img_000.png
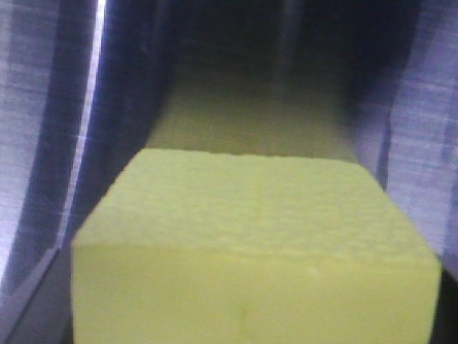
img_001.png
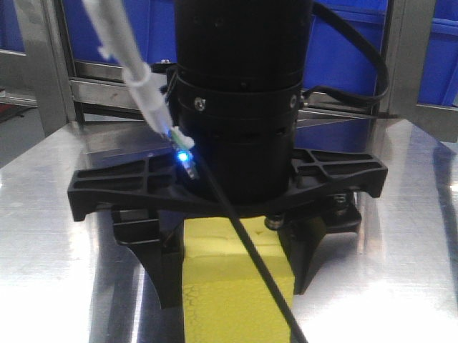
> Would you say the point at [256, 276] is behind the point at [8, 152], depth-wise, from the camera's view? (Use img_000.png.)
No.
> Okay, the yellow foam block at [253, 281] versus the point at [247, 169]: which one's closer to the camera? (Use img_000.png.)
The yellow foam block at [253, 281].
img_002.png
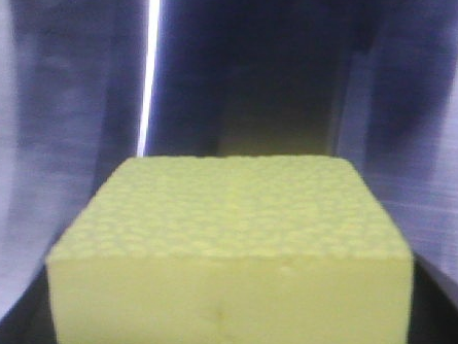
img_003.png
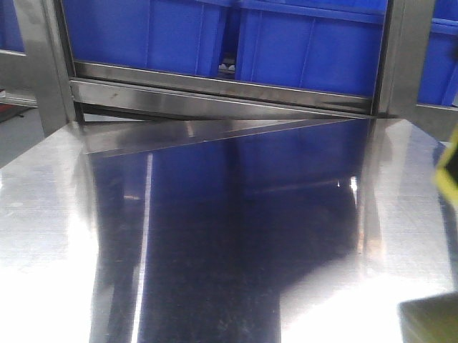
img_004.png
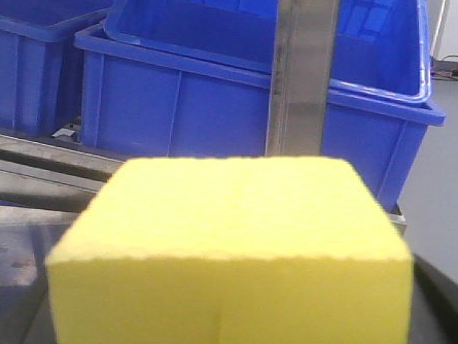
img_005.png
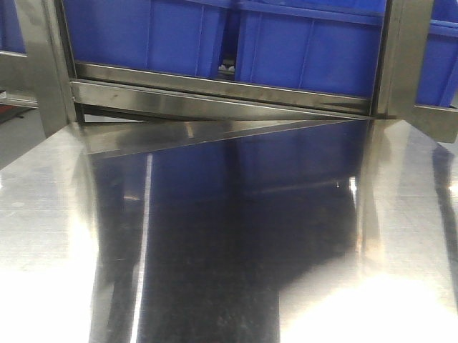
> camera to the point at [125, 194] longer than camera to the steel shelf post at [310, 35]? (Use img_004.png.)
No.
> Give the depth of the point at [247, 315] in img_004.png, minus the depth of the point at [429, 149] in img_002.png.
-12.6 cm.
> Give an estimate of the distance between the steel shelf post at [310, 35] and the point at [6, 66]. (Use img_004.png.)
39.5 cm.
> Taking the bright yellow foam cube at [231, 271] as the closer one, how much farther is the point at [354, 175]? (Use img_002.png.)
2.8 cm.
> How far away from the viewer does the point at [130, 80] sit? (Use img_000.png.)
13.5 cm.
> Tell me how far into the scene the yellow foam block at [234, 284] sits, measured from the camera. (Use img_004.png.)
7.3 cm.
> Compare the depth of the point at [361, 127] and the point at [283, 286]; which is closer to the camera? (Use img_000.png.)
The point at [283, 286].
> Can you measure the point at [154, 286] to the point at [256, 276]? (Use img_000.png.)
1.4 cm.
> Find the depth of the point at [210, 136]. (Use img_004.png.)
66.5 cm.
